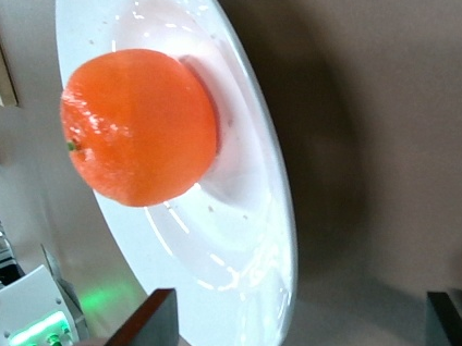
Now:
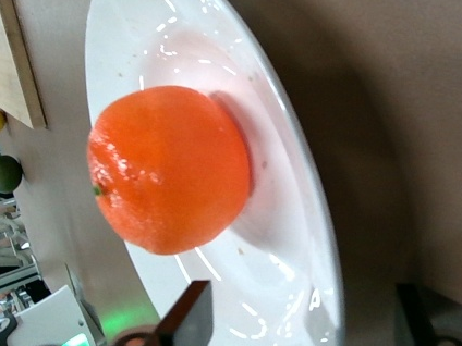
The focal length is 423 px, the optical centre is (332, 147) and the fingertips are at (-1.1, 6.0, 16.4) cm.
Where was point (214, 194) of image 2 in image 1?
[182, 148]
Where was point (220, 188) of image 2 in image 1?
[188, 143]
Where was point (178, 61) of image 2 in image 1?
[148, 27]
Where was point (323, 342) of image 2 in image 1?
[280, 292]
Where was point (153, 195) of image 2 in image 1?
[123, 147]
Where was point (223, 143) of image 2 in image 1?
[190, 101]
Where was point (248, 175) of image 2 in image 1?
[215, 133]
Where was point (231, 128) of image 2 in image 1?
[198, 89]
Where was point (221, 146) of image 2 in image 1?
[188, 104]
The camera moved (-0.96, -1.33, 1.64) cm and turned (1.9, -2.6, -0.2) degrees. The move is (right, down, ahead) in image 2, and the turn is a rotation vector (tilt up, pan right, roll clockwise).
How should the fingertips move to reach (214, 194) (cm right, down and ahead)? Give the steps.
In image 1: (182, 148)
Lens distortion: small
Corrected for the turn = (182, 148) rotated by (-1.9, 2.6, 0.2) degrees = (203, 161)
Disparity in y = 161 − 194 = -33 px
Pixels from centre = 161 − 147 = 14 px
Depth = (focal length × move down − pixels from centre × move ahead) ÷ disparity = (423 × (-1.33) − 14 × 1.64) ÷ (-33) = (-562.59 − 22.96) ÷ (-33) = -585.55 ÷ (-33) = 17.7 cm
Right of the camera = (x − centre x) × depth ÷ focal length = (214 − 332) × 17.7 ÷ 423 = -4.9 cm
Down from the camera = (y − centre y) × depth ÷ focal length = (194 − 147) × 17.7 ÷ 423 = 2.0 cm
Offset = (right, down, depth) − fingertips = (-4.9, 2.0, 17.7) − (-1.1, 6.0, 16.4) = (-3.8, -4.0, 1.3) cm
Between the fingers? no
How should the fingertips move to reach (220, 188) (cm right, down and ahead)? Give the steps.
In image 1: (188, 143)
Lens distortion: small
Corrected for the turn = (188, 143) rotated by (-1.9, 2.6, 0.2) degrees = (209, 157)
Disparity in y = 157 − 188 = -31 px
Pixels from centre = 157 − 147 = 10 px
Depth = (focal length × move down − pixels from centre × move ahead) ÷ disparity = (423 × (-1.33) − 10 × 1.64) ÷ (-31) = (-562.59 − 16.4) ÷ (-31) = -578.99 ÷ (-31) = 18.7 cm
Right of the camera = (x − centre x) × depth ÷ focal length = (220 − 332) × 18.7 ÷ 423 = -5.0 cm
Down from the camera = (y − centre y) × depth ÷ focal length = (188 − 147) × 18.7 ÷ 423 = 1.8 cm
Offset = (right, down, depth) − fingertips = (-5.0, 1.8, 18.7) − (-1.1, 6.0, 16.4) = (-3.9, -4.2, 2.3) cm
Between the fingers? no
